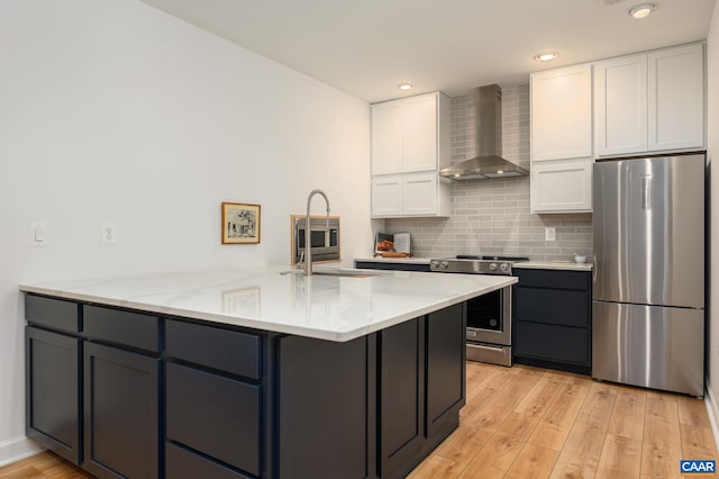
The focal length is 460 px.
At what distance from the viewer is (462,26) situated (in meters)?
3.10

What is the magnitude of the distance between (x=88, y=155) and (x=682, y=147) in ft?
12.7

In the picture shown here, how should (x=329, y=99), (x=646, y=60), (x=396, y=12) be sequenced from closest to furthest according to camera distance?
(x=396, y=12) → (x=646, y=60) → (x=329, y=99)

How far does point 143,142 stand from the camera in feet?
9.08

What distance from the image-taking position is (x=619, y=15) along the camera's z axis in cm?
291

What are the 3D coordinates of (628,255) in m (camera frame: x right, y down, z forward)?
(1.89, 0.11, 3.25)

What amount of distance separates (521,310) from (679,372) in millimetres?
1105

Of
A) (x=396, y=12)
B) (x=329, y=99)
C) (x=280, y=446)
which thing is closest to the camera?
(x=280, y=446)

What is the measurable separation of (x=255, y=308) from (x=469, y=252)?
3.47 m

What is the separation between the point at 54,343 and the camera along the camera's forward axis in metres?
2.12

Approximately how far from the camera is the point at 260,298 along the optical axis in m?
1.73

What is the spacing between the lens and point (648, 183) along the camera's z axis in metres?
3.16

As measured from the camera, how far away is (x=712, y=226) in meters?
2.81

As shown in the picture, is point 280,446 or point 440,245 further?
point 440,245

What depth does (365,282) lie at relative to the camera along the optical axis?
2.30 metres

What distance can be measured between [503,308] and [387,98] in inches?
93.6

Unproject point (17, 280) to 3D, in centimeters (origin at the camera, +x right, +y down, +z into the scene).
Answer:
(-165, 20, 223)

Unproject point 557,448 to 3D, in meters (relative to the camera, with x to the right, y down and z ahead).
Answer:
(1.01, 1.06, 2.36)

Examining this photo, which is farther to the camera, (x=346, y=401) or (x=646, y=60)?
(x=646, y=60)

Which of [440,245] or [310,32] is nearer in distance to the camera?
[310,32]

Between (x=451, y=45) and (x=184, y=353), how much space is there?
2.88m

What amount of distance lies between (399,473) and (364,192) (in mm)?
3171

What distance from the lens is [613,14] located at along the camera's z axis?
2.90 m
